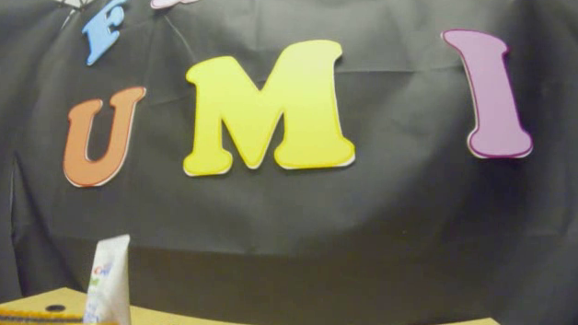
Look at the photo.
Relative to the camera, the point at column 494, row 206 sits at a depth of 42.2 centimeters.
Along the camera's viewing axis, the point at column 476, row 220 is 43.1 centimeters out.
Subtracting the depth of the point at column 460, row 99 from that of the point at column 206, row 216 gives 9.0 centimeters.
Comparing the point at column 190, row 246 and the point at column 112, row 47, the smaller distance from the camera belongs to the point at column 190, row 246.
The range from the camera to the point at column 477, row 270 is 41.7 centimeters.
The point at column 476, row 220 lies at a distance from the point at column 477, row 270 of about 10.3 centimeters.
